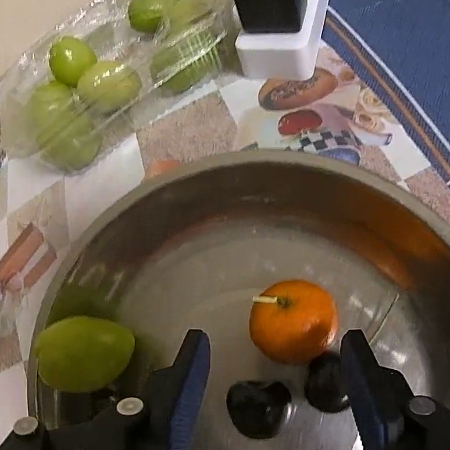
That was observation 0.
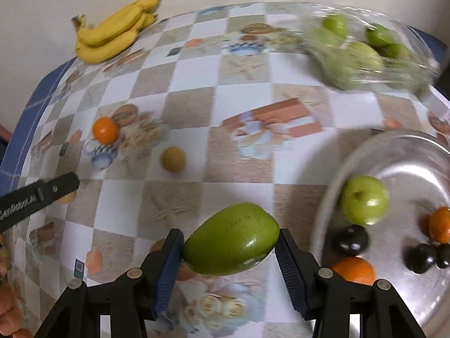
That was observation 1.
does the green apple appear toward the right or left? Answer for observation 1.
Right
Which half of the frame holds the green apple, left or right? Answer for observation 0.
Left
